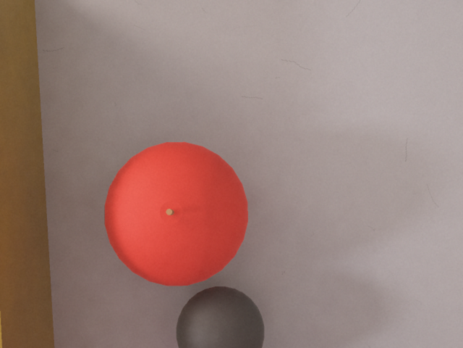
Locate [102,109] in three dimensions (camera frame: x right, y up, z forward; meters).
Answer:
(-0.069, 0.034, 0.340)

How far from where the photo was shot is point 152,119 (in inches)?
13.37

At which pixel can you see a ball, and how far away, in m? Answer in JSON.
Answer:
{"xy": [220, 320], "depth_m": 0.291}

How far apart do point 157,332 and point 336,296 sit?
0.095 meters

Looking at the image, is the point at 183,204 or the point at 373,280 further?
the point at 373,280

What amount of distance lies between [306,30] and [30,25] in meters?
0.145

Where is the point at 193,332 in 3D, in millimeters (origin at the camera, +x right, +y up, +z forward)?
(-17, -72, 293)

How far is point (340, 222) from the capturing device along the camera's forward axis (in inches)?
13.23

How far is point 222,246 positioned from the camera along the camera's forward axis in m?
0.283

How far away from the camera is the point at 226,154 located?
33.8 centimetres

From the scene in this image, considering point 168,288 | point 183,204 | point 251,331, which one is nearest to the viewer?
point 183,204

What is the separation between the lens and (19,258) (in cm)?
28.7

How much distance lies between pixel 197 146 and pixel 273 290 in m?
0.089

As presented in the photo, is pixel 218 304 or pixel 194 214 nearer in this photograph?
pixel 194 214

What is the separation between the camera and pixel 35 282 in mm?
306

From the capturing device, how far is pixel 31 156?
0.316m

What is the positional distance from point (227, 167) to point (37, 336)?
12.1cm

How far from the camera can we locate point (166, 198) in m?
0.274
